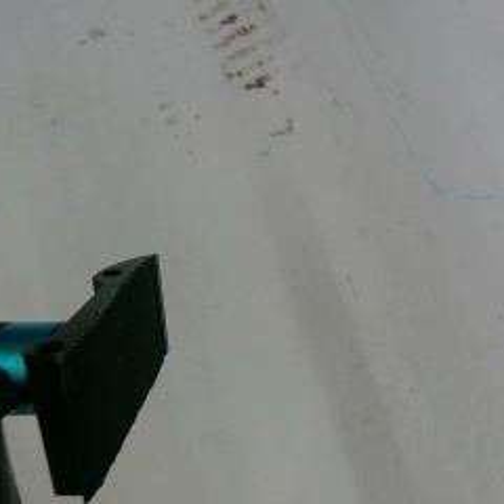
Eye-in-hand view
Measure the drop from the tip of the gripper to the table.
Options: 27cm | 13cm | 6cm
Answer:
13cm
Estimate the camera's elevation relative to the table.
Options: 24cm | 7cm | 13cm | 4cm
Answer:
24cm
